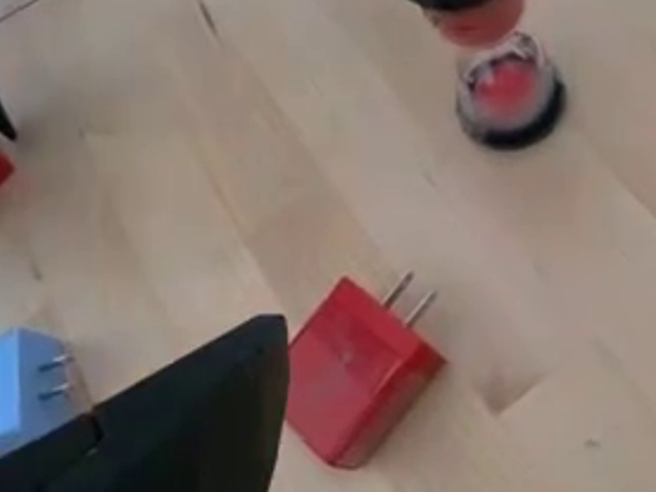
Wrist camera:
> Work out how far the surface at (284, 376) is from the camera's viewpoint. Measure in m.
0.110 meters.
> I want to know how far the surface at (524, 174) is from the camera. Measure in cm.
31.1 centimeters.
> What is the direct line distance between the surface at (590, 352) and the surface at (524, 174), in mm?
79 millimeters.
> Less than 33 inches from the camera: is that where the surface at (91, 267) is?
Yes.
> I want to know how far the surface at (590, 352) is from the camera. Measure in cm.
27.6 centimeters.
